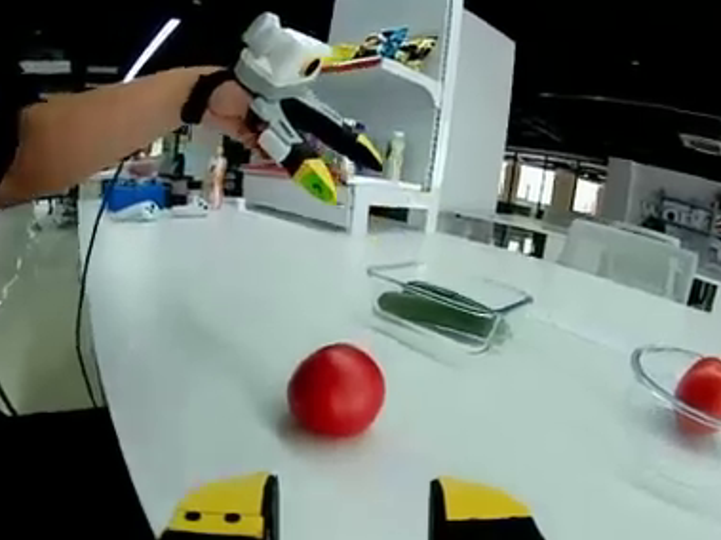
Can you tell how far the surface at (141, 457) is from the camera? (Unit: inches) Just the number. 8.4
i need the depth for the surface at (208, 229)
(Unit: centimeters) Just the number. 100.7
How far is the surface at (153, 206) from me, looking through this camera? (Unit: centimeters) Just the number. 107.8
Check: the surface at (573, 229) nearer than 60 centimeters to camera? No.
